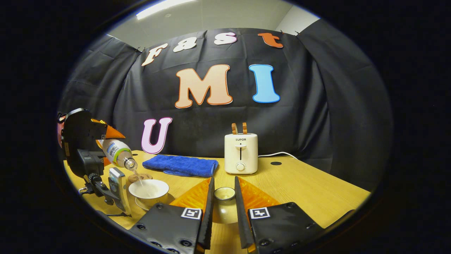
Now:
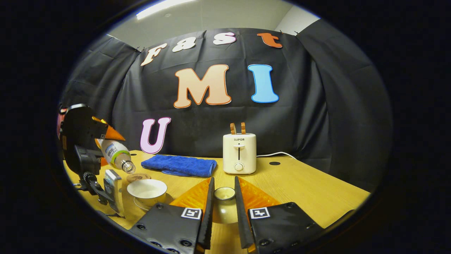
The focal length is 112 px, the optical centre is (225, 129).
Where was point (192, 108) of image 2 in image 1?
[193, 108]
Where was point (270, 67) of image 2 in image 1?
[271, 67]
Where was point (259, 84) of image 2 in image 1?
[260, 84]
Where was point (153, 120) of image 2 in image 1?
[154, 120]
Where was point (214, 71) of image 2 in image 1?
[215, 71]
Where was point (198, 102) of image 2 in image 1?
[199, 102]
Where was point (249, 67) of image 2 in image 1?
[250, 67]
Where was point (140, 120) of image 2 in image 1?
[141, 120]
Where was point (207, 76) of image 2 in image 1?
[208, 76]
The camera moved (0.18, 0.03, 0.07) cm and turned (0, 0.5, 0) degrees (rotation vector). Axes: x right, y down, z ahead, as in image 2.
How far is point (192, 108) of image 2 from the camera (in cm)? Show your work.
In image 1: (193, 108)
Lens distortion: small
Corrected for the turn = (193, 108) rotated by (0, -0.5, 0) degrees = (192, 108)
Disparity in x = 192 - 192 = 0 px, too small to triangulate
Estimated depth: about 72.8 cm
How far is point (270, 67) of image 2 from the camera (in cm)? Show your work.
In image 1: (271, 67)
Lens distortion: too large to triangulate
Estimated depth: about 61.3 cm
